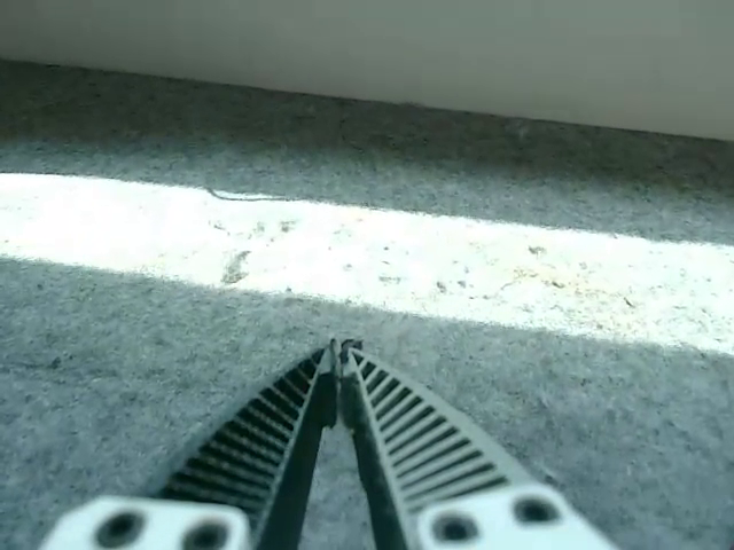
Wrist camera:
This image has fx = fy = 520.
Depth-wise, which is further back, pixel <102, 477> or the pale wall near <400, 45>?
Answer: The pale wall near <400, 45>.
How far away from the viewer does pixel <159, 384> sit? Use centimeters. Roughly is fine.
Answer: About 24 centimeters.
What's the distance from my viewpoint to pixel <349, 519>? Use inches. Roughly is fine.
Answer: About 8 inches.
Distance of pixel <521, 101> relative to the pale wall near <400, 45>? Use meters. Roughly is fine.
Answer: About 0.11 meters.
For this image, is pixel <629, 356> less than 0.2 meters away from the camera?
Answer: Nope.
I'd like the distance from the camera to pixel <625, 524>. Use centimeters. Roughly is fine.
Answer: About 21 centimeters.
